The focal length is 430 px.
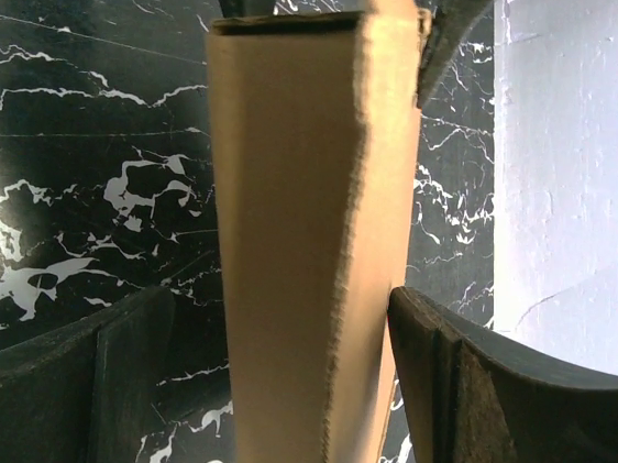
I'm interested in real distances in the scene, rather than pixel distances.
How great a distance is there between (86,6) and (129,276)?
0.362 ft

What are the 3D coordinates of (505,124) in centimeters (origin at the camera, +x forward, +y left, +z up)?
(46.0, -20.6, 11.2)

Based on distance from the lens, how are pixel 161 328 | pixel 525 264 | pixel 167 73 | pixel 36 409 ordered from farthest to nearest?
pixel 525 264 > pixel 167 73 > pixel 161 328 > pixel 36 409

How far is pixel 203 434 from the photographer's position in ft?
0.695

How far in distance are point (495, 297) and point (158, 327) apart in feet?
1.343

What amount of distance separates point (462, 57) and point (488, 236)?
0.576 feet

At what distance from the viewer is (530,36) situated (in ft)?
1.458

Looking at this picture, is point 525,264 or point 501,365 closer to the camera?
point 501,365

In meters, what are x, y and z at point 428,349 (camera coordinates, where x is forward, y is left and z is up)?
(0.111, -0.031, -0.030)

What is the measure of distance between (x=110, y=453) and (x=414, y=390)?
0.270 ft

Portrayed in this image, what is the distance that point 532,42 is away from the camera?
0.443 meters

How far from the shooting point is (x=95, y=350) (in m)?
0.095

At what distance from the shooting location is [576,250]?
16.93 inches

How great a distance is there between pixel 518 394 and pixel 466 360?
0.018 meters

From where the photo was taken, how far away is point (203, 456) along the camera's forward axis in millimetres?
212

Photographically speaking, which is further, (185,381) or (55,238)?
(185,381)

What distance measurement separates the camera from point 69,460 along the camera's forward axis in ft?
0.281

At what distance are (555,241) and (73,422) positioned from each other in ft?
1.528

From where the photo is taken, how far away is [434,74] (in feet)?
0.387

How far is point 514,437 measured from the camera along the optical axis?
7.3 centimetres

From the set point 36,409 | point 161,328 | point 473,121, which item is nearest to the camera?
point 36,409

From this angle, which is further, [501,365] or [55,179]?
[55,179]

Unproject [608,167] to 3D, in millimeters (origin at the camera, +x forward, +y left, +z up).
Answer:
(408, -280, 59)
